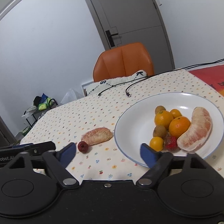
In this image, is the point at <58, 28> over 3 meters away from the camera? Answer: Nope
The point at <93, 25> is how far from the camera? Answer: Approximately 1.419 meters
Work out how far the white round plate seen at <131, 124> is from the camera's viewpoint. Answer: Approximately 0.272 meters
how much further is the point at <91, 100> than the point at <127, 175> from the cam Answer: Approximately 0.338 meters
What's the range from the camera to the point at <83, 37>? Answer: Approximately 1.492 meters
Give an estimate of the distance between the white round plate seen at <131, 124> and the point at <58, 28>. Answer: Approximately 1.826 meters
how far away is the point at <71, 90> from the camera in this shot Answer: Approximately 1.689 meters
